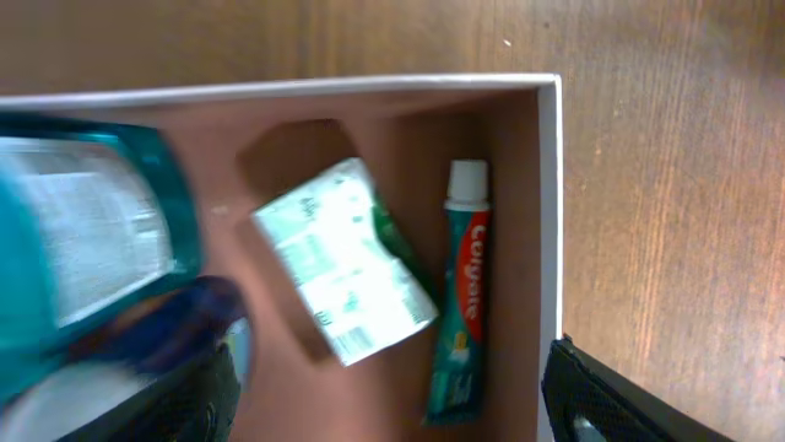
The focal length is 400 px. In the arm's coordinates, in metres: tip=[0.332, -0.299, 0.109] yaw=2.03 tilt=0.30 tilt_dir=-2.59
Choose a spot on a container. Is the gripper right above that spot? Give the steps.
Container: pixel (548, 210)
Going straight down, the gripper lands at: (397, 268)
Error right in the picture ≈ 0.047 m
Error up in the picture ≈ 0.034 m
Picture right, in the arm's axes = (cos(yaw), sin(yaw)) = (cos(2.03), sin(2.03)) = (-0.443, 0.896)
Picture up, in the arm's axes = (-sin(yaw), cos(yaw)) = (-0.896, -0.443)
Move = error right × picture right + error up × picture up = 0.047 × (-0.443, 0.896) + 0.034 × (-0.896, -0.443) = (-0.051, 0.027) m
New position = tip + move = (0.332, -0.299) + (-0.051, 0.027) = (0.281, -0.272) m
Length of the move = √((-0.051)² + 0.027²) = 0.058 m
Lined up (within 0.02 m)? 0.058 ≥ 0.02, so no
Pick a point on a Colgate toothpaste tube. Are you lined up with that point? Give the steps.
Colgate toothpaste tube: pixel (460, 306)
Going straight down, the gripper lands at: (397, 268)
Error right in the picture ≈ 0.031 m
Error up in the picture ≈ -0.022 m
Picture right, in the arm's axes = (cos(yaw), sin(yaw)) = (cos(2.03), sin(2.03)) = (-0.443, 0.896)
Picture up, in the arm's axes = (-sin(yaw), cos(yaw)) = (-0.896, -0.443)
Move = error right × picture right + error up × picture up = 0.031 × (-0.443, 0.896) + (-0.022) × (-0.896, -0.443) = (0.006, 0.038) m
New position = tip + move = (0.332, -0.299) + (0.006, 0.038) = (0.338, -0.261) m
Length of the move = √(0.006² + 0.038²) = 0.038 m
Lined up (within 0.02 m)? 0.038 ≥ 0.02, so no
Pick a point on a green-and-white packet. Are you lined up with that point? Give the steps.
Green-and-white packet: pixel (347, 260)
Going straight down, the gripper lands at: (397, 268)
Error right in the picture ≈ -0.022 m
Error up in the picture ≈ 0.004 m
Picture right, in the arm's axes = (cos(yaw), sin(yaw)) = (cos(2.03), sin(2.03)) = (-0.443, 0.896)
Picture up, in the arm's axes = (-sin(yaw), cos(yaw)) = (-0.896, -0.443)
Move = error right × picture right + error up × picture up = -0.022 × (-0.443, 0.896) + 0.004 × (-0.896, -0.443) = (0.006, -0.021) m
New position = tip + move = (0.332, -0.299) + (0.006, -0.021) = (0.338, -0.320) m
Length of the move = √(0.006² + (-0.021)²) = 0.022 m
Lined up (within 0.02 m)? 0.022 ≥ 0.02, so no
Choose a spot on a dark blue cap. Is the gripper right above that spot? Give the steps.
Dark blue cap: pixel (172, 325)
Going straight down, the gripper lands at: (397, 268)
Error right in the picture ≈ -0.092 m
Error up in the picture ≈ -0.020 m
Picture right, in the arm's axes = (cos(yaw), sin(yaw)) = (cos(2.03), sin(2.03)) = (-0.443, 0.896)
Picture up, in the arm's axes = (-sin(yaw), cos(yaw)) = (-0.896, -0.443)
Move = error right × picture right + error up × picture up = -0.092 × (-0.443, 0.896) + (-0.020) × (-0.896, -0.443) = (0.059, -0.074) m
New position = tip + move = (0.332, -0.299) + (0.059, -0.074) = (0.391, -0.373) m
Length of the move = √(0.059² + (-0.074)²) = 0.095 m
Lined up (within 0.02 m)? 0.095 ≥ 0.02, so no
